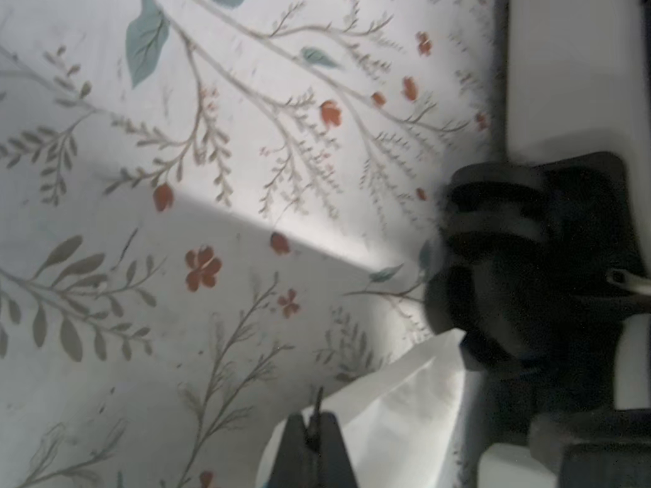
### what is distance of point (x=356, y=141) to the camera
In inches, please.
9.3

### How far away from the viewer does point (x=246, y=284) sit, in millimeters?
187

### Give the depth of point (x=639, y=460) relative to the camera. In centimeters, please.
12.6

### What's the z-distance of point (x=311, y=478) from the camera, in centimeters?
8.0

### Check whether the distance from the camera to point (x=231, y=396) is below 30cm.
yes

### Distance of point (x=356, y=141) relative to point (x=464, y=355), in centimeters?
12.6

